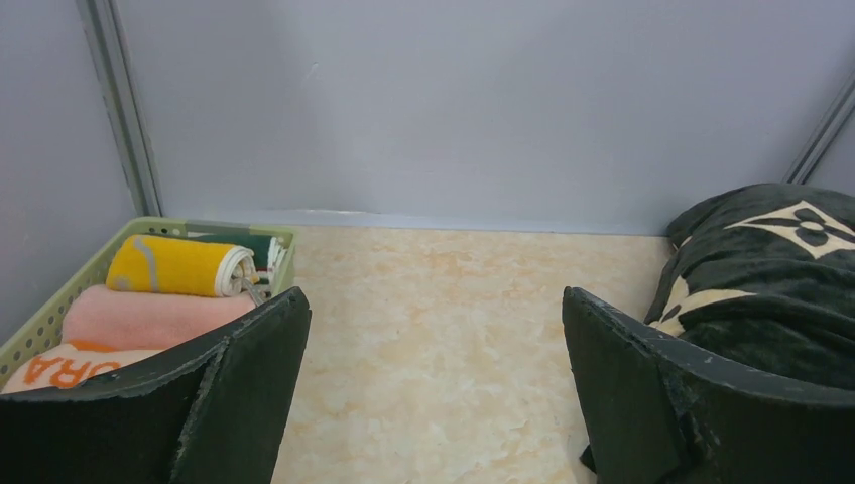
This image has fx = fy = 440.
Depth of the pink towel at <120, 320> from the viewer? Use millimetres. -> 421 mm
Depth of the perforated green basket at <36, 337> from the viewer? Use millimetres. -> 395 mm
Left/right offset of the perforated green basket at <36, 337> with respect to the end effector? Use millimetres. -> left 365 mm
